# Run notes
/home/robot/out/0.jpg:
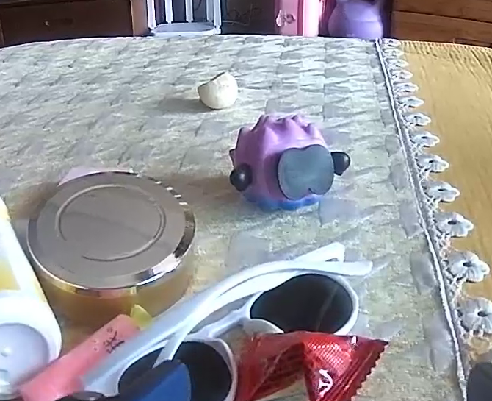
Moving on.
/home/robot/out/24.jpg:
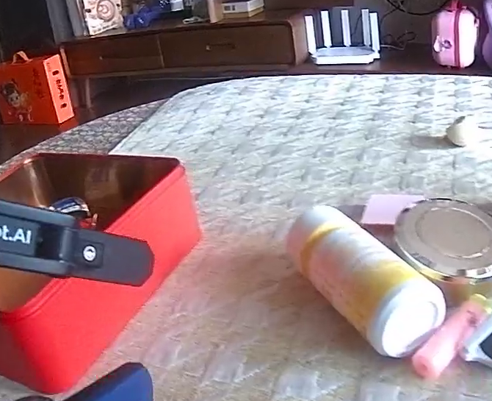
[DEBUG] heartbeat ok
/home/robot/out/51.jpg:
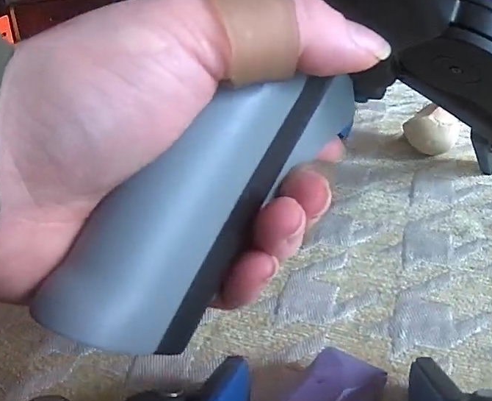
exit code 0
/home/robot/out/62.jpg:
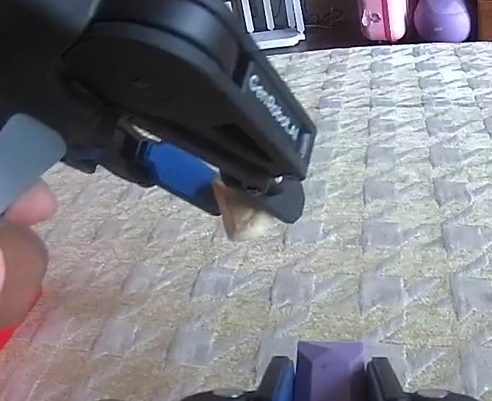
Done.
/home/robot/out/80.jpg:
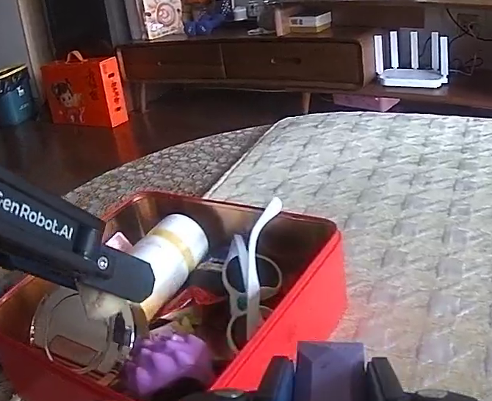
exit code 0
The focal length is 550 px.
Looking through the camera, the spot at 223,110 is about 231.1 cm away.
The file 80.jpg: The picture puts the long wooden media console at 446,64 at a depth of 178.7 cm.
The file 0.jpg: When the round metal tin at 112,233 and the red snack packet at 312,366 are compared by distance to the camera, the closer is the red snack packet.
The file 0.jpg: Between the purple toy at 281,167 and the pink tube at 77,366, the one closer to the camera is the pink tube.
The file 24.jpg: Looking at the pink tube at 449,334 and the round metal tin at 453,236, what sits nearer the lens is the pink tube.
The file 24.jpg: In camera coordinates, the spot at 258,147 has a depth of 55.8 cm.
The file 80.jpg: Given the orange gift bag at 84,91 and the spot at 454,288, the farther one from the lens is the orange gift bag at 84,91.
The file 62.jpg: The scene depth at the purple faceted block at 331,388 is 11.7 cm.
